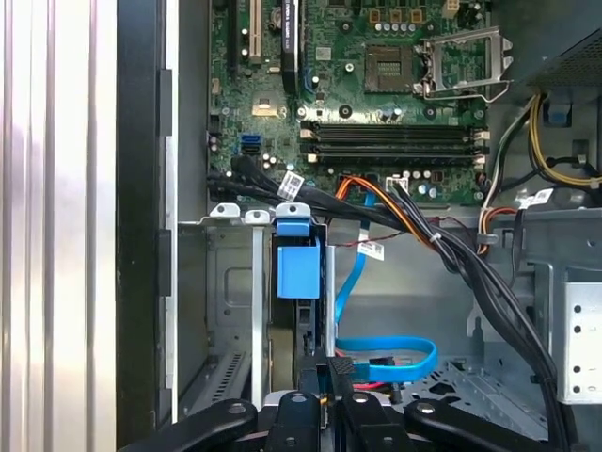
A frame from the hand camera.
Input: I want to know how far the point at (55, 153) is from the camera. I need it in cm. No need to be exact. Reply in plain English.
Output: In this image, the depth of the point at (55, 153) is roughly 35 cm.
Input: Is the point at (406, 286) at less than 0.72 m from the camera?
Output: Yes
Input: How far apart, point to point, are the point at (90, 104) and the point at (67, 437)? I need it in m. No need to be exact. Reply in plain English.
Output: Between the point at (90, 104) and the point at (67, 437), the distance is 0.31 m.
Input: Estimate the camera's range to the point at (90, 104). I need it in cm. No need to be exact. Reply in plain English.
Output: The estimated depth of the point at (90, 104) from the camera is 35 cm.
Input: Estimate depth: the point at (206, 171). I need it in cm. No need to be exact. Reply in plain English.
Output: The z-distance from the camera to the point at (206, 171) is 32 cm.
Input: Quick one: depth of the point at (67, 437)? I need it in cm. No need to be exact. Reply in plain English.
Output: The point at (67, 437) appears at a camera distance of 35 cm.
